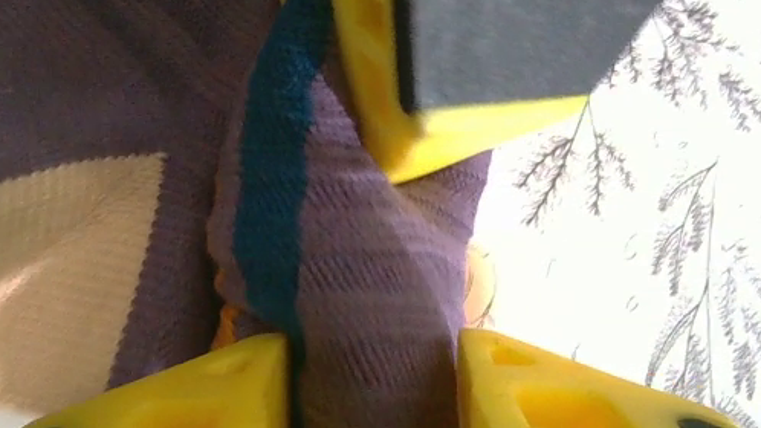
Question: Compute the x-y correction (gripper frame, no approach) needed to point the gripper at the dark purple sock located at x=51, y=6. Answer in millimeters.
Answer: Go 62mm left and 46mm up.

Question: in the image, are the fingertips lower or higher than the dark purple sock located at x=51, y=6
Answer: The fingertips are lower in the image.

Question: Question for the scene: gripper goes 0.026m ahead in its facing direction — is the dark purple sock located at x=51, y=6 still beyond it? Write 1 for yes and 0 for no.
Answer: 1

